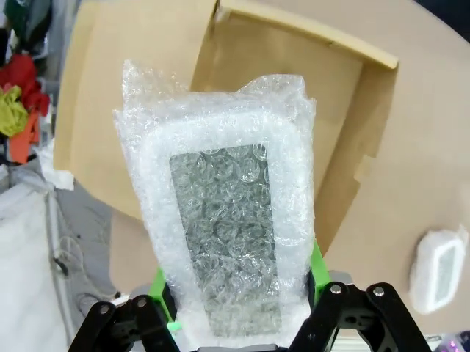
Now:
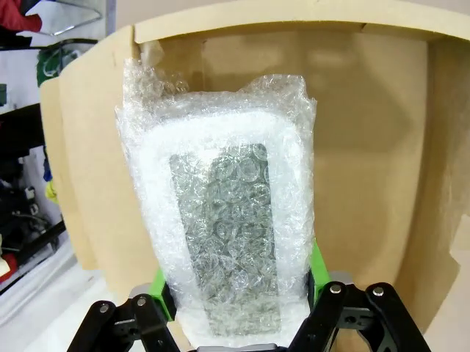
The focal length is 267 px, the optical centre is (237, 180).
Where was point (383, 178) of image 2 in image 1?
[313, 138]
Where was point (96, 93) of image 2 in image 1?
[165, 22]
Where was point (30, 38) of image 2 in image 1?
out of view
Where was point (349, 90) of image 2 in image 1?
[307, 79]
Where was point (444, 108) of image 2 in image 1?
[362, 104]
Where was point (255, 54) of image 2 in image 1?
[259, 40]
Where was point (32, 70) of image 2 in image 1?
out of view
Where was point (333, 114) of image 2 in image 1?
hidden
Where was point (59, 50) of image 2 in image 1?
out of view
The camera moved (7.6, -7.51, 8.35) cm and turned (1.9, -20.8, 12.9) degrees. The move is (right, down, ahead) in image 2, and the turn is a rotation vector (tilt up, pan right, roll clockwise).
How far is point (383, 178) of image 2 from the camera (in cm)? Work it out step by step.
Same point in image 1: (313, 138)
Lens distortion: too large to triangulate
Estimated depth ≈ 19.0 cm
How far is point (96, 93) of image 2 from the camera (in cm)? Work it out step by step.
Same point in image 1: (165, 22)
Lens distortion: too large to triangulate
Estimated depth ≈ 15.2 cm
